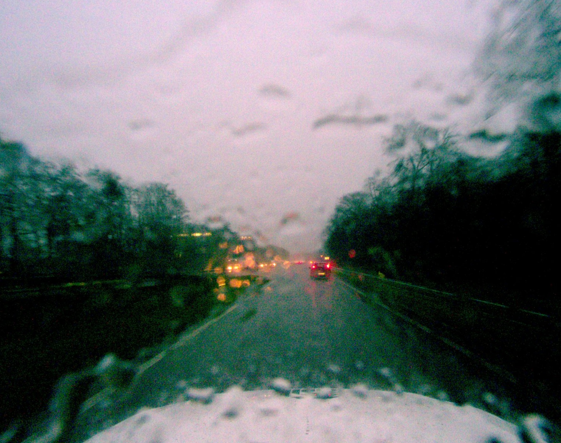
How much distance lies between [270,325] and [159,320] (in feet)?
10.4

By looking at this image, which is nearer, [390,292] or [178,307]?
[178,307]

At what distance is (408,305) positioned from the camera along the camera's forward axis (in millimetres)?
10377

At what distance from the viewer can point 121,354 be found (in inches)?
233

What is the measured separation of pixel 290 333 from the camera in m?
7.26

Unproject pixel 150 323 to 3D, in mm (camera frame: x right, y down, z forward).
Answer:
(-3399, 2669, 9189)

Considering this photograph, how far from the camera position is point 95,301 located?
1222cm

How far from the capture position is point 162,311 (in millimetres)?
11008

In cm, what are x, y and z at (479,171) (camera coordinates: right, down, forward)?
(1006, -247, 1715)

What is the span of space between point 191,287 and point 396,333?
15.5 meters

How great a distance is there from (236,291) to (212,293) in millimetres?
1648

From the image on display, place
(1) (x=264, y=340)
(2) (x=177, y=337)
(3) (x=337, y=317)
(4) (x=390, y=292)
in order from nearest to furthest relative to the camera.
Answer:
(1) (x=264, y=340) < (2) (x=177, y=337) < (3) (x=337, y=317) < (4) (x=390, y=292)

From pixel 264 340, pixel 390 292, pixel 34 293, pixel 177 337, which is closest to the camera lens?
pixel 264 340

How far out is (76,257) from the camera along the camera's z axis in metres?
12.6

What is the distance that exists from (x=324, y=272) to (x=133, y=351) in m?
21.6

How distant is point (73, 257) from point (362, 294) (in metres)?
11.3

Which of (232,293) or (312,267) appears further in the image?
(312,267)

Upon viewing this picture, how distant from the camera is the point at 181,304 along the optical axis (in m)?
12.7

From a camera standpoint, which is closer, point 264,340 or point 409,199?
point 264,340

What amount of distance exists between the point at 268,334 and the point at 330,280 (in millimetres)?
20190

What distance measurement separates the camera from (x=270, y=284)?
23.3 meters

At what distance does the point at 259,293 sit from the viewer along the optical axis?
644 inches

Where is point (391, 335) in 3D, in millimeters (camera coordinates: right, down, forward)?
(2160, 2175, 6413)
